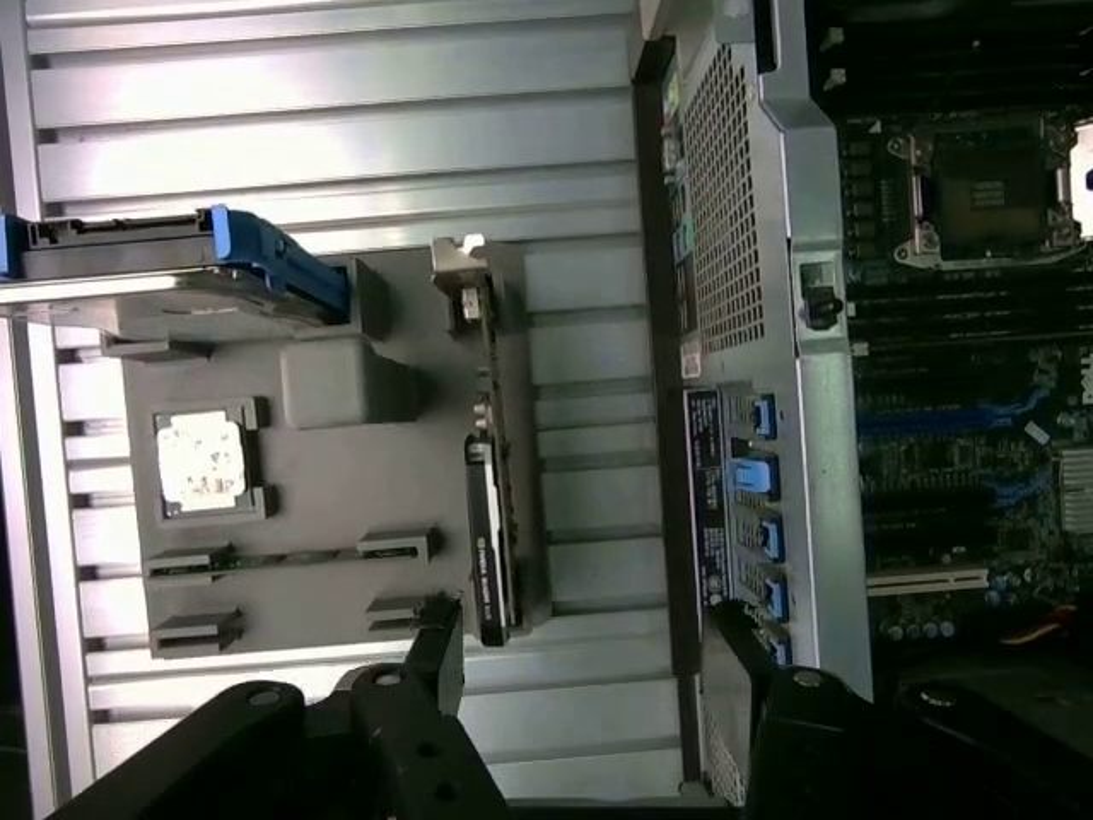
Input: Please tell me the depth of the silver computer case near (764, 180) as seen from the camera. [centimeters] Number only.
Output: 21.3
